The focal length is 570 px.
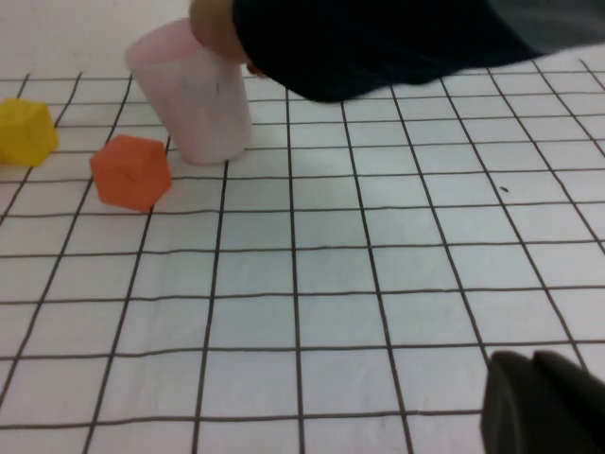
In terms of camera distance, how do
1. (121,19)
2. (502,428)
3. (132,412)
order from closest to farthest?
(502,428), (132,412), (121,19)

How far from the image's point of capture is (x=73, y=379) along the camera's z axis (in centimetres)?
25.1

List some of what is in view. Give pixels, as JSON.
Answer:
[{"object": "dark sleeve", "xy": [379, 37]}]

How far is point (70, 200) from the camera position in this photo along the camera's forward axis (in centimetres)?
33.8

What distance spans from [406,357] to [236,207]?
13.4cm

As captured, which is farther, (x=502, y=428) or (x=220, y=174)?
(x=220, y=174)

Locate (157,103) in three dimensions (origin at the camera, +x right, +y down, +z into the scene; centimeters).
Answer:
(-7.9, -7.4, 32.8)

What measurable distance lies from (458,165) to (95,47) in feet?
0.975

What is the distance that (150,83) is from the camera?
31.4cm

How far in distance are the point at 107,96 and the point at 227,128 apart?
12.8 centimetres

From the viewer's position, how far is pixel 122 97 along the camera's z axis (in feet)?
1.384

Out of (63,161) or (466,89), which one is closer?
(63,161)

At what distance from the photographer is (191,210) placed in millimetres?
333

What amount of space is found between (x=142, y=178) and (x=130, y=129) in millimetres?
87

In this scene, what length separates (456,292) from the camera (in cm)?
29.0

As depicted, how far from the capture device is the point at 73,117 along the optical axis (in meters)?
0.402

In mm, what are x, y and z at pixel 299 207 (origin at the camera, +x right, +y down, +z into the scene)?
(2, -15, 336)

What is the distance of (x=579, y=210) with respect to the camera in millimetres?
338
